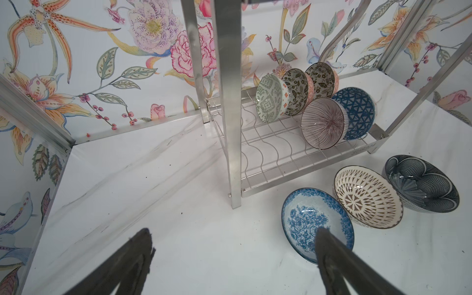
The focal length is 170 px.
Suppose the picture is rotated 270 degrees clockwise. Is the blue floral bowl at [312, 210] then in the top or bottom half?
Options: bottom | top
top
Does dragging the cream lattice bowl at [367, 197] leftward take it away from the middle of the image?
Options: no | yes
no
